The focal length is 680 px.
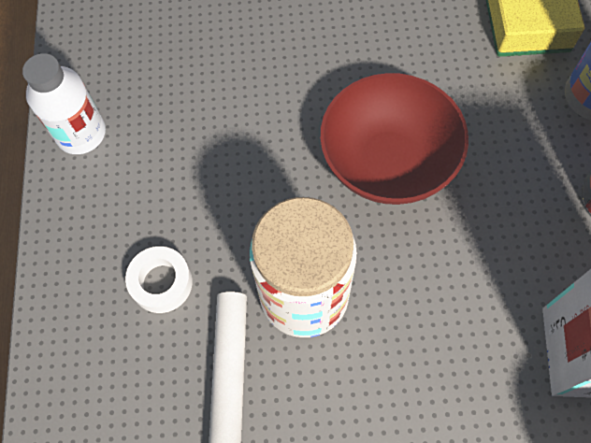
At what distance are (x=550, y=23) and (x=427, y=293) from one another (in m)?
0.280

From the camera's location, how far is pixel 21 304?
58.2 centimetres

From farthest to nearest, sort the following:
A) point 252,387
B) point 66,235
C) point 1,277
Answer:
point 1,277 > point 66,235 > point 252,387

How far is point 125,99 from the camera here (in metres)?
0.659

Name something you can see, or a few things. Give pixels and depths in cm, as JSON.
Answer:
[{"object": "jar", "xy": [303, 265], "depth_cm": 45.3}, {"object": "bowl", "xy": [394, 138], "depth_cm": 63.1}, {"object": "bottle", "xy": [63, 105], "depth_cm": 56.8}]

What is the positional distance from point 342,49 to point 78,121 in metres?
0.266

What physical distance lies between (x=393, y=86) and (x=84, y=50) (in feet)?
1.027

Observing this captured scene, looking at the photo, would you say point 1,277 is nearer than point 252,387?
No

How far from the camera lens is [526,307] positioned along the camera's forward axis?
22.56 inches

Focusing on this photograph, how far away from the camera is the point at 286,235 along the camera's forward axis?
1.515 ft

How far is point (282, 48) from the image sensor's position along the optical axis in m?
0.677

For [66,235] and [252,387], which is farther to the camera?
[66,235]

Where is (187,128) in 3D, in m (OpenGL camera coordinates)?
(-0.103, 0.089, -0.645)

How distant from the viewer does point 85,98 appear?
0.589 m

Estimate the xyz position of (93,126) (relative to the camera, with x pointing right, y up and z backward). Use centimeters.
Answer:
(-18.6, 8.7, -61.6)

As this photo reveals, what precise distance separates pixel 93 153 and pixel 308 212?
0.269 m

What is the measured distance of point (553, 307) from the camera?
0.547m

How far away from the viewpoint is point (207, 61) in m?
0.674
